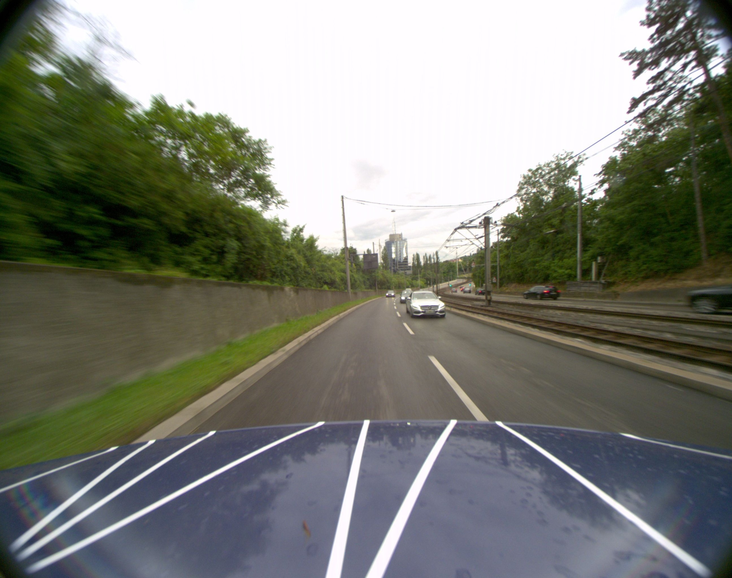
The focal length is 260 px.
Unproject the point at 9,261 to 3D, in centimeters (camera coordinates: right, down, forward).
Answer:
(-537, -46, 385)

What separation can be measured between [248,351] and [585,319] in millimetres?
13682

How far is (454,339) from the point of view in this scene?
8379mm

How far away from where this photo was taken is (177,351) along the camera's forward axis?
4694 mm

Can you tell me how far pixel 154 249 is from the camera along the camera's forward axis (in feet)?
21.4

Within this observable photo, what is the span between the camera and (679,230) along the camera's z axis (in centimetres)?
2097

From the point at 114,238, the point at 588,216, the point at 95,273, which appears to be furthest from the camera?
the point at 588,216

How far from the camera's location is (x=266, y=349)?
6.31 metres

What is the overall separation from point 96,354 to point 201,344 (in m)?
2.00

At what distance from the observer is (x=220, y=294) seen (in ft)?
20.5

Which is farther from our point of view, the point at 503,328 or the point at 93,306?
the point at 503,328

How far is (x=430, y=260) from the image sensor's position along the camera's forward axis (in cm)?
4412

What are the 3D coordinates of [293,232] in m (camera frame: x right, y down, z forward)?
(-6.30, -5.03, 21.82)

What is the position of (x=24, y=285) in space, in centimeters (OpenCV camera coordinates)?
(-368, -7, 276)

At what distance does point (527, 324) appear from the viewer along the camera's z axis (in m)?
11.9

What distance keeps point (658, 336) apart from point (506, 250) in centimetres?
5428

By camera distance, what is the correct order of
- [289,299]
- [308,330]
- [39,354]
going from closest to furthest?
1. [39,354]
2. [308,330]
3. [289,299]

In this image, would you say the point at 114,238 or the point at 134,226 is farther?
the point at 114,238

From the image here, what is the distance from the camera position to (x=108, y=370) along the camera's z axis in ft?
11.4

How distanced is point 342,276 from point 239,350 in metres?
22.5

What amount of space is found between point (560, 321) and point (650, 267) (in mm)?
17336

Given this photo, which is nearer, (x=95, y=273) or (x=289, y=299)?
(x=95, y=273)

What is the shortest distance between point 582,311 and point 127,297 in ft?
62.2
